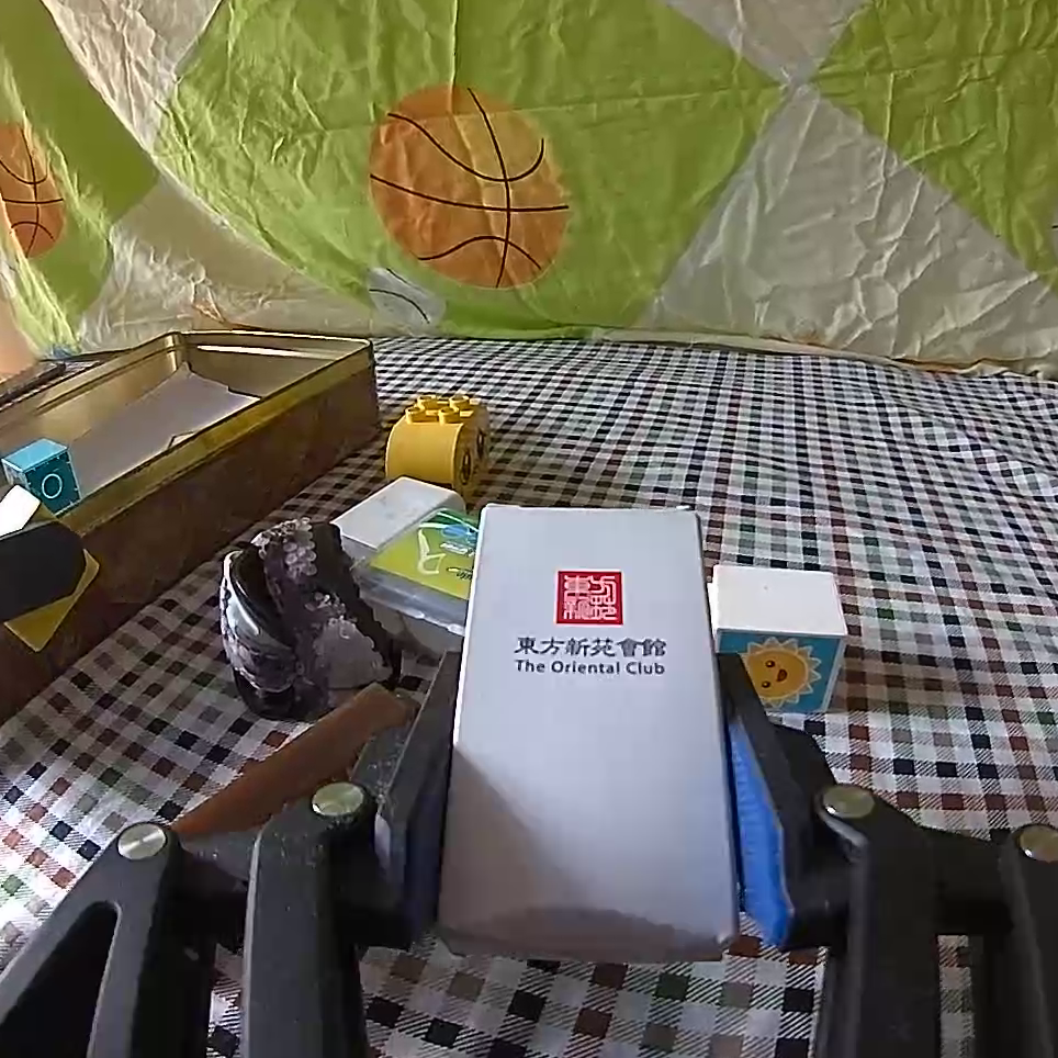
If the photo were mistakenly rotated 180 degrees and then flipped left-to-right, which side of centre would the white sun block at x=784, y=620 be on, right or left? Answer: Right.
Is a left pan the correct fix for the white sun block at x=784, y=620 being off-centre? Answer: No.
